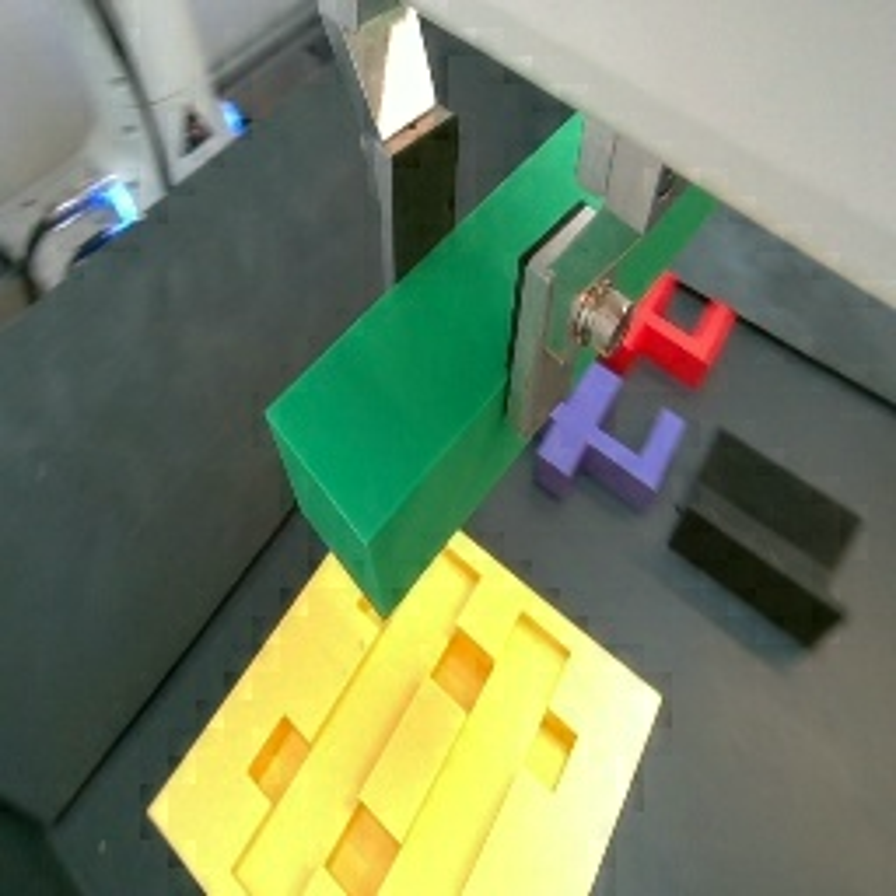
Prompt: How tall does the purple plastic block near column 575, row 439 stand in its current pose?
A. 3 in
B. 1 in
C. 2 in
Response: B.

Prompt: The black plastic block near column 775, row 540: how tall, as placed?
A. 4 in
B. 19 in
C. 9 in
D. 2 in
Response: D.

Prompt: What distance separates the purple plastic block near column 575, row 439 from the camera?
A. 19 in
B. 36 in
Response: A.

